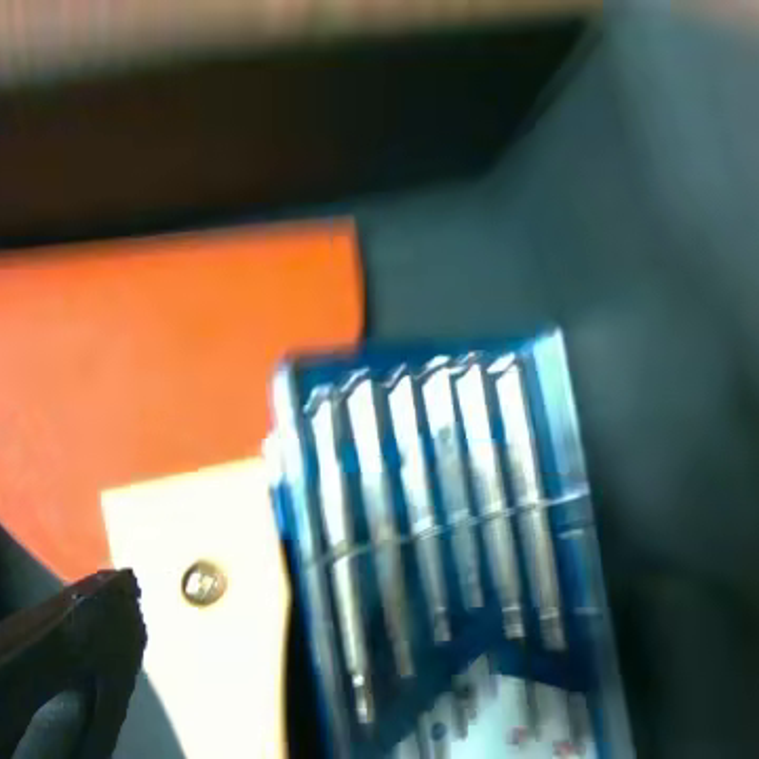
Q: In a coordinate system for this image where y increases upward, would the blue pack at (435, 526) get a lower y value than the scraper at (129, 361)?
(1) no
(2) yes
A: 2
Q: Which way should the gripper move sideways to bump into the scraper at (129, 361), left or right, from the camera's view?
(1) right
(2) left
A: 2
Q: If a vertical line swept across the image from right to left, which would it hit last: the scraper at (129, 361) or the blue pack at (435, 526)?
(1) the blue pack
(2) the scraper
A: 2
